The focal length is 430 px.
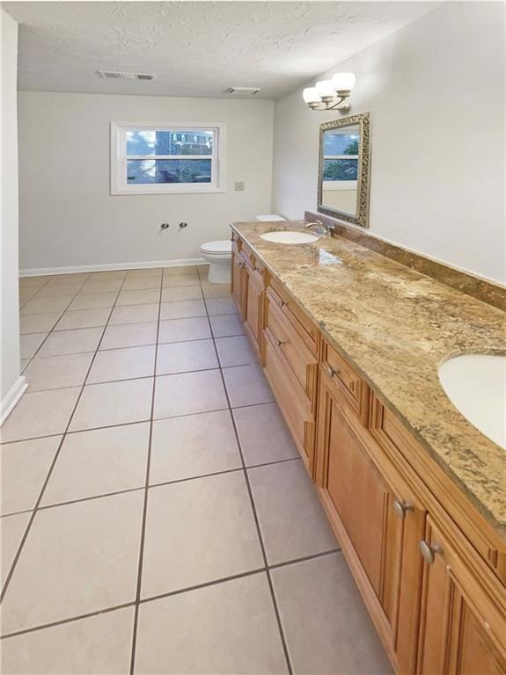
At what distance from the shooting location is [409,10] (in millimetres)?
1873

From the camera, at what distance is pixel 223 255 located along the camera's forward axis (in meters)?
4.22

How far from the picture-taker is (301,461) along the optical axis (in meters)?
1.96

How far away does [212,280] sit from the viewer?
4633mm

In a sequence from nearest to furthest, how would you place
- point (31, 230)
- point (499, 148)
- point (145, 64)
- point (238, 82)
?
point (499, 148) < point (145, 64) < point (238, 82) < point (31, 230)

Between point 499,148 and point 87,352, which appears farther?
point 87,352

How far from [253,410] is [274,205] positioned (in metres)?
3.34

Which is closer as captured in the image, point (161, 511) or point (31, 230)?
point (161, 511)

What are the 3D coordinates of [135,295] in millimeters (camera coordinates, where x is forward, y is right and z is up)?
(4254, -1153, 409)

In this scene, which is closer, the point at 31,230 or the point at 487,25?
the point at 487,25

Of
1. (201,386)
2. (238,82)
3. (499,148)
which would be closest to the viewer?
(499,148)

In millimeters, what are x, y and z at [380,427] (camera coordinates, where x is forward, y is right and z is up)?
(1069, 314, -222)

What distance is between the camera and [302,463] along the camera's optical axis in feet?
6.38

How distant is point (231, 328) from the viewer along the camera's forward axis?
11.3 ft

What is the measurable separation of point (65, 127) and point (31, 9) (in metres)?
2.69

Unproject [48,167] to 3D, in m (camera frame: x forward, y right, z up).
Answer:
(4.60, -2.16, 1.80)

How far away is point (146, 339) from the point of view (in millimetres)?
3256

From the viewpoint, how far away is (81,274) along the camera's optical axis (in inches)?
195

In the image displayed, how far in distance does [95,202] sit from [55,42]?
2.29 m

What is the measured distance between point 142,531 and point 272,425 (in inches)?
33.4

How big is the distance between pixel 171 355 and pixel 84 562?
1.66 m

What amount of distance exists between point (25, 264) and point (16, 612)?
4.29 m

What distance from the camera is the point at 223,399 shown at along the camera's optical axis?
2.46m
